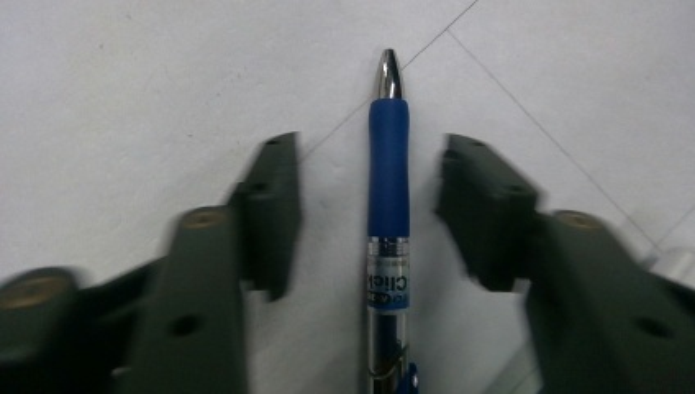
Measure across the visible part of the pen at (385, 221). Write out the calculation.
Real size: about 1.1 cm
Edge pixels: (369, 221), (408, 221)
Size in the image = 408 - 369 = 39 px
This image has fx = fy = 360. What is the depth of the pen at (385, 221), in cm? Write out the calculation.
Depth = focal length * real size / size in the image = 360 * 1.1 / 39 = 10.2 cm
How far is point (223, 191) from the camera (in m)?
0.106
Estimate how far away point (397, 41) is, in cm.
10.9
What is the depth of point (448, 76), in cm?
10.9
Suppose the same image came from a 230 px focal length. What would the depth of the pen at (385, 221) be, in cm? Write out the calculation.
Depth = focal length * real size / size in the image = 230 * 1.1 / 39 = 6.5 cm
